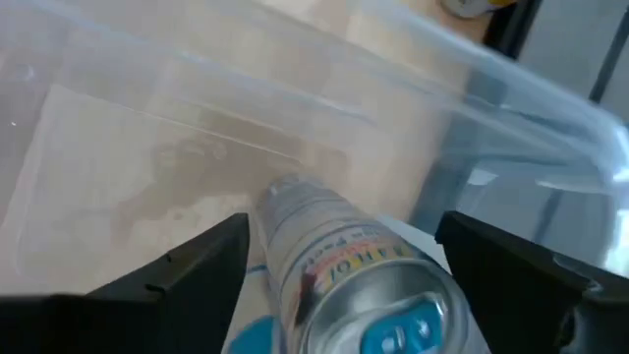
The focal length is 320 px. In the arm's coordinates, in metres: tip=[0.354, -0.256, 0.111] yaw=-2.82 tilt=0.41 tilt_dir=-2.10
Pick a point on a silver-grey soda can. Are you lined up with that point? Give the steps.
Silver-grey soda can: pixel (371, 300)
Spot straight below the gripper: (342, 229)
Error right in the image ≈ -0.002 m
Error up in the image ≈ -0.014 m
Image right, in the arm's axes = (cos(yaw), sin(yaw)) = (cos(-2.82), sin(-2.82)) = (-0.949, -0.316)
Image up, in the arm's axes = (-sin(yaw), cos(yaw)) = (0.316, -0.949)
Move = error right · image right + error up · image up = -0.002 · (-0.949, -0.316) + (-0.014) · (0.316, -0.949) = (-0.003, 0.014) m
New position = tip + move = (0.354, -0.256) + (-0.003, 0.014) = (0.351, -0.242) m
Distance to move = √((-0.003)² + 0.014²) = 0.014 m
Lined up (within 0.02 m)? 0.014 < 0.02, so yes
